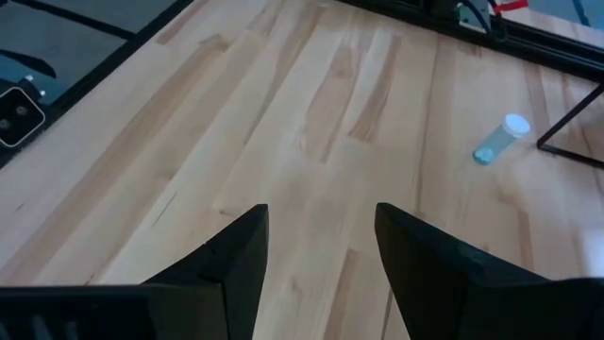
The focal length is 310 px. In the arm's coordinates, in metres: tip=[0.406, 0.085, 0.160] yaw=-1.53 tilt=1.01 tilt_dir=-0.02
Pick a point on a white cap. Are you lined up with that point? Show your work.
White cap: at (516, 127)
Where the gripper would land if lowered straight down: (290, 319)
Gap right in the picture ≈ 0.219 m
Gap up in the picture ≈ 0.170 m
Picture right, in the arm's axes = (cos(yaw), sin(yaw)) = (cos(-1.53), sin(-1.53)) = (0.041, -0.999)
Picture up, in the arm's axes = (-sin(yaw), cos(yaw)) = (0.999, 0.041)
Move = gap right · picture right + gap up · picture up = 0.219 · (0.041, -0.999) + 0.170 · (0.999, 0.041) = (0.179, -0.212) m
Goal = tip + move = (0.406, 0.085) + (0.179, -0.212) = (0.585, -0.127) m
Length of the move = √(0.179² + (-0.212)²) = 0.277 m
Lined up (within 0.02 m)? 0.277 ≥ 0.02, so no
